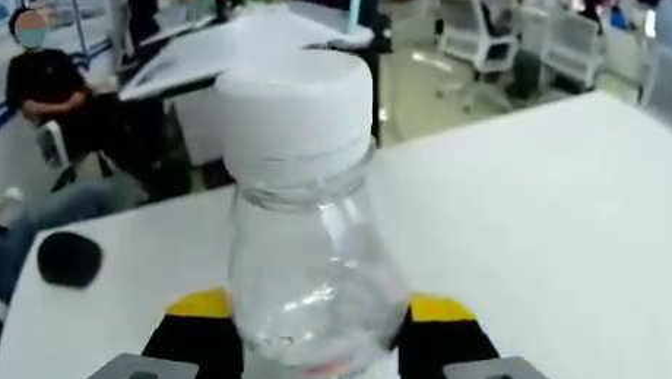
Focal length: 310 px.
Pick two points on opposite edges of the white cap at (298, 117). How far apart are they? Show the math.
Actual size ≈ 3.1 cm
Endpoints: (220, 125), (371, 110)
Apparent size = √((371 − 220)² + (125 − 110)²) = 152 px
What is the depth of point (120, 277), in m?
0.236
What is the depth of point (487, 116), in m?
2.062
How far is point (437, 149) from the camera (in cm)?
38.0
